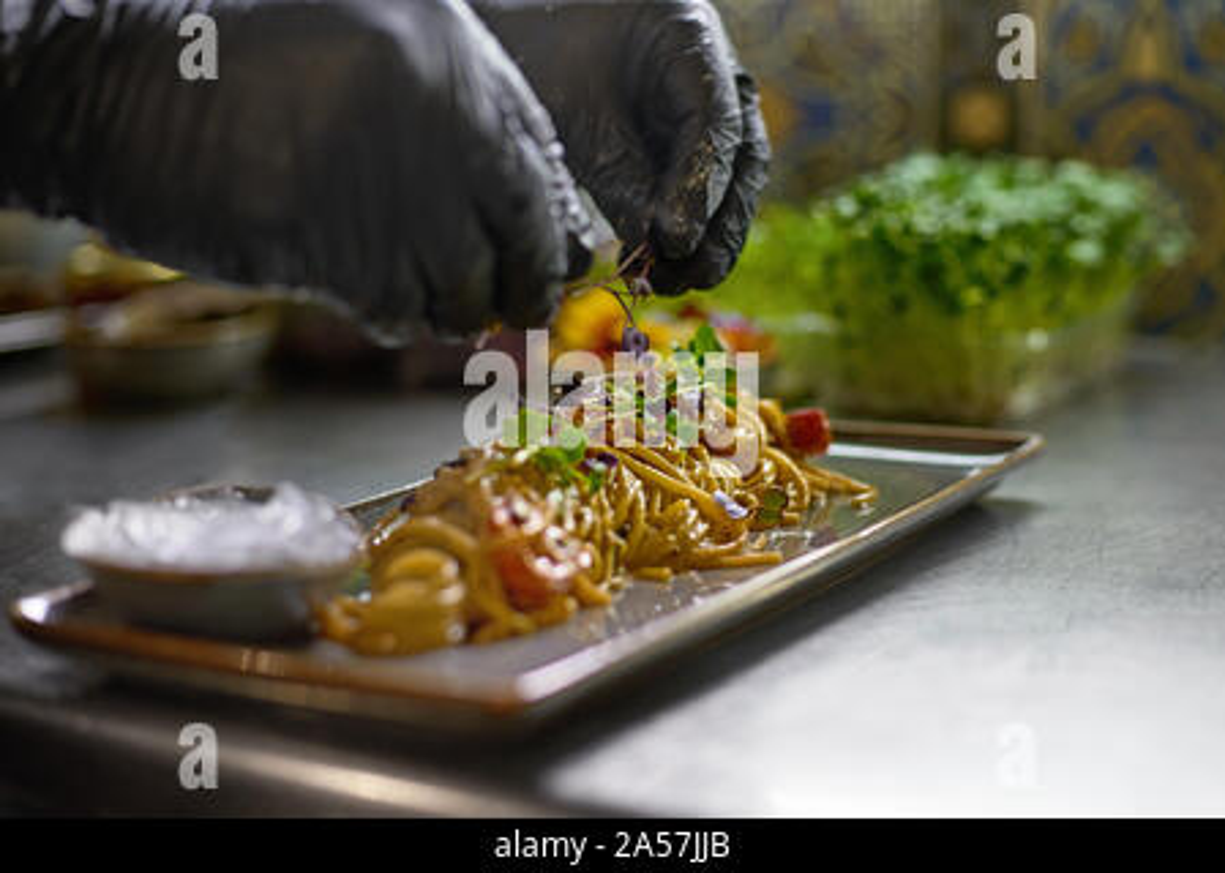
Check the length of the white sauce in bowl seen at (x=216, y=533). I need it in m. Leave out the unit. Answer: 0.085
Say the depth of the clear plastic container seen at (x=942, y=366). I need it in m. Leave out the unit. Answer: 1.128
